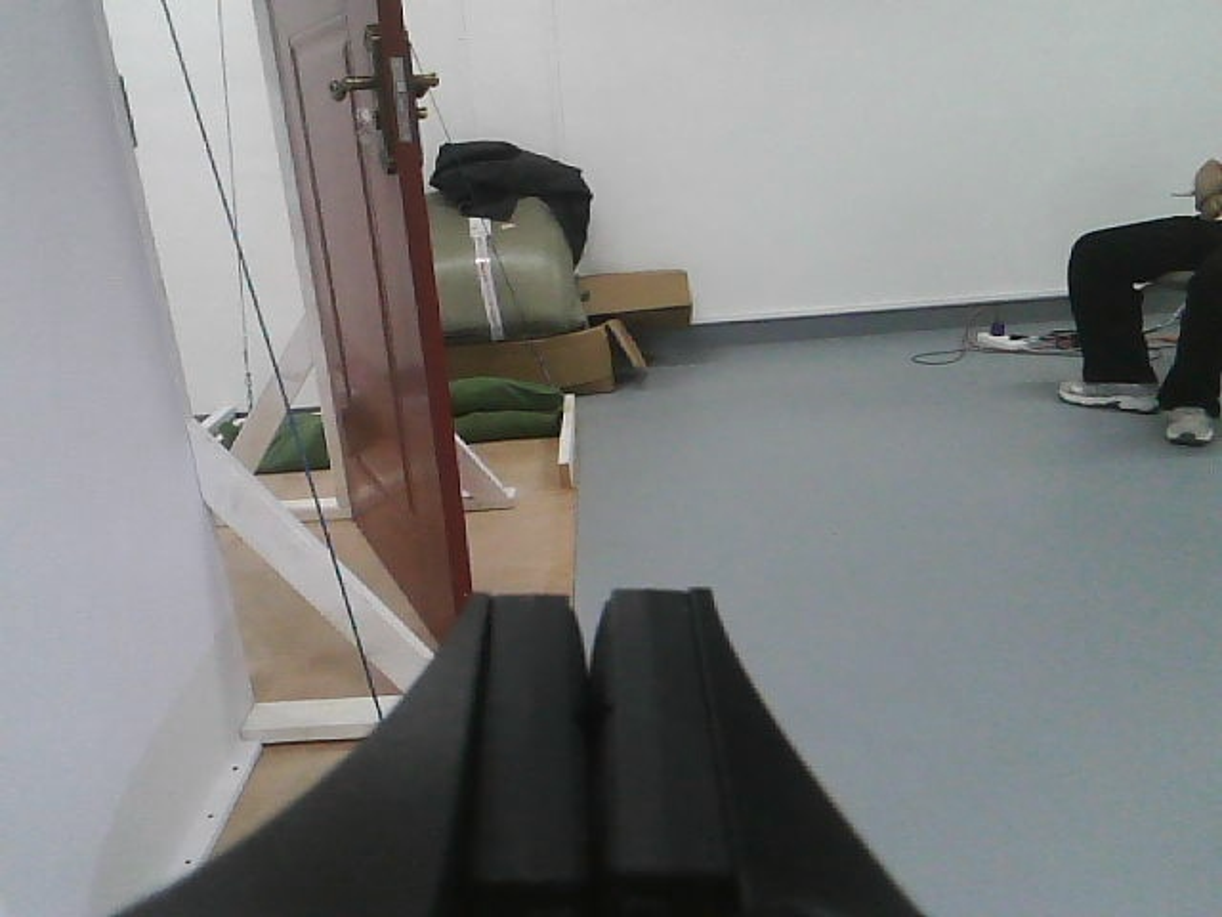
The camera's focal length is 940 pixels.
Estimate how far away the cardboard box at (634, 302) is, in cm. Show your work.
Real span: about 22.8 cm
Edges: (633, 271), (636, 328)
Apparent span = sqrt((636 - 633)^2 + (328 - 271)^2) = 57 px
Depth = focal length * real span / apparent span = 940 * 22.8 / 57 = 376.0 cm
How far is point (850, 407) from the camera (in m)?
3.15
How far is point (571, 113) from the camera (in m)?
3.74
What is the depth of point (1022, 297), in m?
3.97
